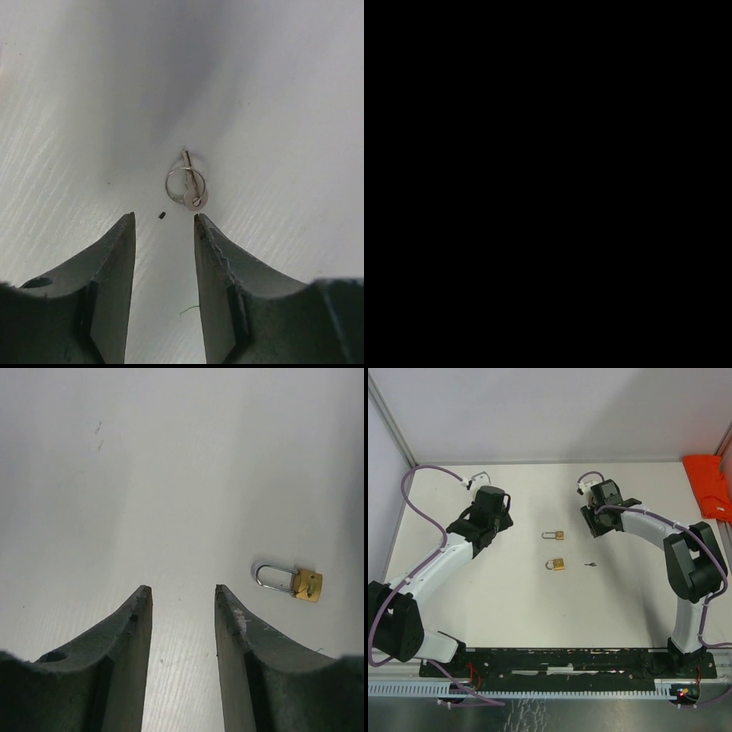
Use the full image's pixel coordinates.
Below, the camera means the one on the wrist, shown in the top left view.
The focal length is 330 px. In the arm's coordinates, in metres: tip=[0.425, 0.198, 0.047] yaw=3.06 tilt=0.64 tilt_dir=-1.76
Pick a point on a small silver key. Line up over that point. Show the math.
Small silver key: at (194, 199)
Spot straight below the gripper: (159, 196)
Error right in the picture ≈ 0.019 m
Error up in the picture ≈ -0.002 m
Picture right, in the arm's axes = (cos(yaw), sin(yaw)) = (cos(3.06), sin(3.06)) = (-0.997, 0.082)
Picture up, in the arm's axes = (-sin(yaw), cos(yaw)) = (-0.082, -0.997)
Move = error right × picture right + error up × picture up = 0.019 × (-0.997, 0.082) + (-0.002) × (-0.082, -0.997) = (-0.019, 0.004) m
Goal = tip + move = (0.425, 0.198) + (-0.019, 0.004) = (0.406, 0.202) m
Distance to move = √((-0.019)² + 0.004²) = 0.019 m
Lined up before moving (within 0.02 m)? 0.019 < 0.02, so yes
